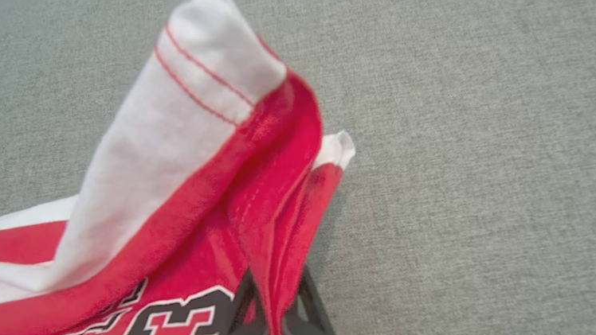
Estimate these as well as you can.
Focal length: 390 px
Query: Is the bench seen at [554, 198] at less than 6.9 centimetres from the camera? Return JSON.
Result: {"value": false}
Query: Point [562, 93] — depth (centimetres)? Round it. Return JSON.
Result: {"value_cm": 19}
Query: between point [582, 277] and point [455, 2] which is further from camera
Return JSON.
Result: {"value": "point [455, 2]"}
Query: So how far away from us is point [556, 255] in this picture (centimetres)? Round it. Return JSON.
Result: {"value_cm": 15}
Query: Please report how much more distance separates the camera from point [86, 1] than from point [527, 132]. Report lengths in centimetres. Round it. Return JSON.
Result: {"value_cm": 11}
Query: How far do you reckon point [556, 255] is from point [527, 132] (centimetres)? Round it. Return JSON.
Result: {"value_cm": 6}
